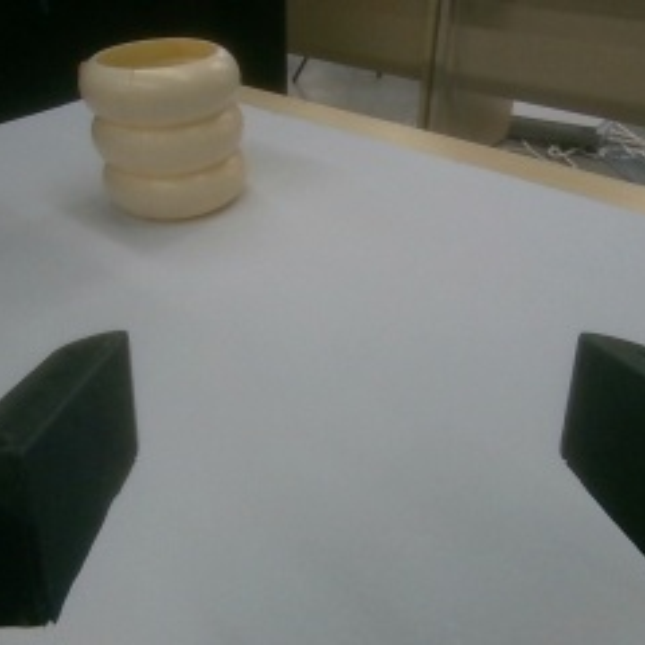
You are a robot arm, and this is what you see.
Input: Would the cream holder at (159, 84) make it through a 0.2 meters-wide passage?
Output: Yes.
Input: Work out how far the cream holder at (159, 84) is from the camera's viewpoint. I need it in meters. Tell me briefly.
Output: Looks like 0.339 meters.
